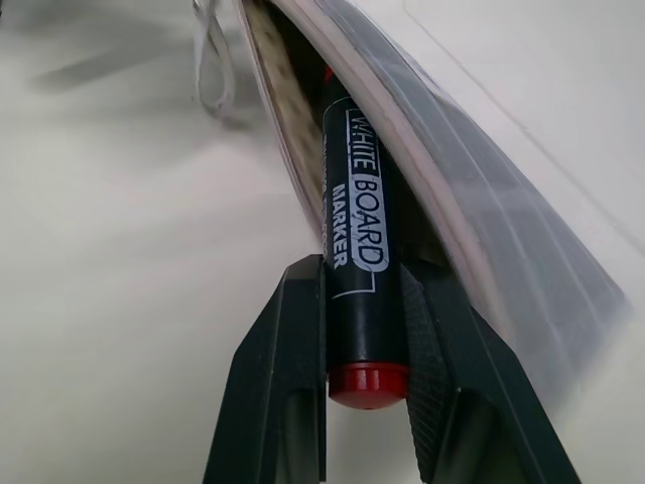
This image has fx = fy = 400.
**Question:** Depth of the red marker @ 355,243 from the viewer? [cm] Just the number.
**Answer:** 8.9

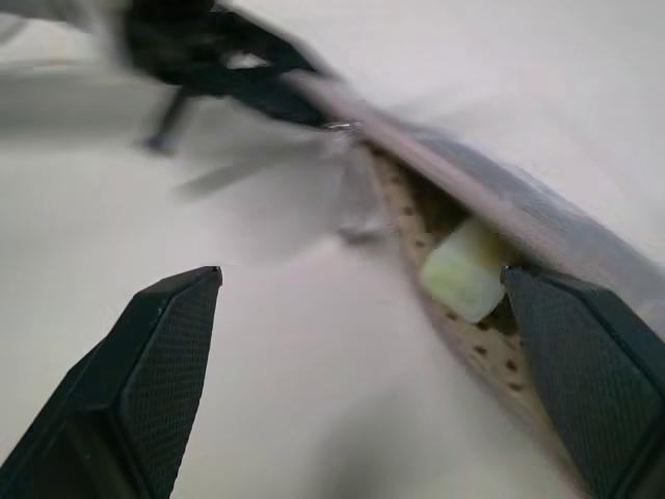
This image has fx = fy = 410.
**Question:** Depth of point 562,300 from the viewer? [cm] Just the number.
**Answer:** 7.8

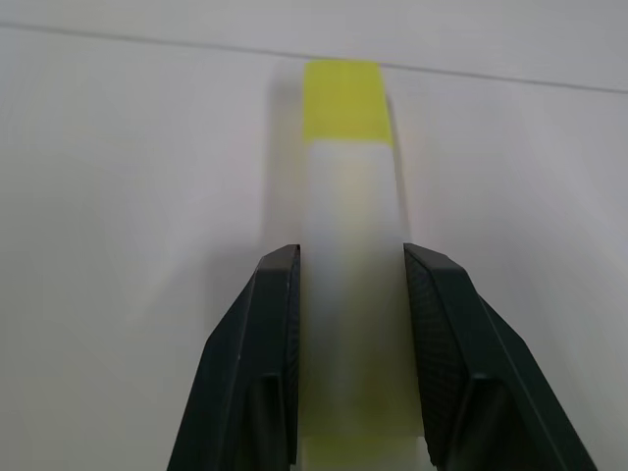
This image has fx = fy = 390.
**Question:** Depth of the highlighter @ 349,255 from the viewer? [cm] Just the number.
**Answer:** 8.9

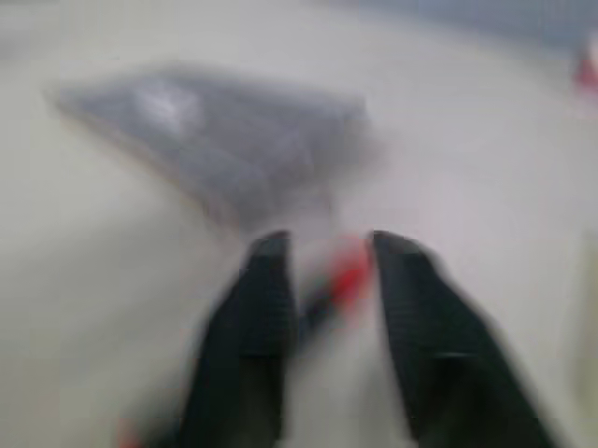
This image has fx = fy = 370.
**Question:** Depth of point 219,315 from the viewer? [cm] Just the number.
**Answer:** 6.9

